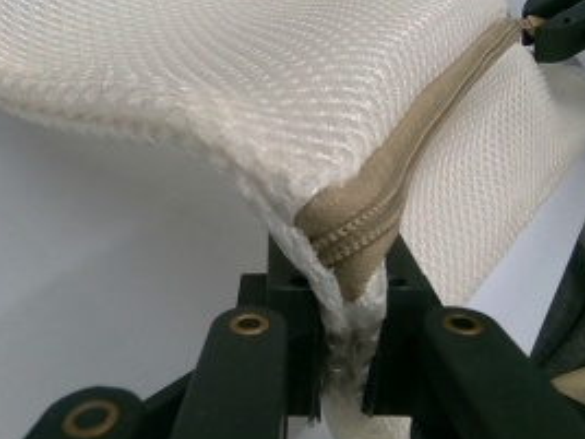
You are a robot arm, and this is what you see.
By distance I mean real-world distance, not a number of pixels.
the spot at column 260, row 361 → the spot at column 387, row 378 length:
3 cm
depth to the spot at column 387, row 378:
8 cm
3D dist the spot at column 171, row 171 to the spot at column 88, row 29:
5 cm
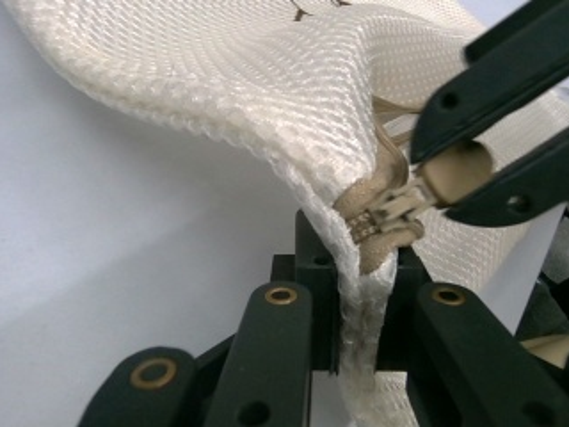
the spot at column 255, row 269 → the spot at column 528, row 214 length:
8 cm
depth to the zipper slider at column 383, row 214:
7 cm
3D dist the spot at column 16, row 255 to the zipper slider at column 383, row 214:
9 cm
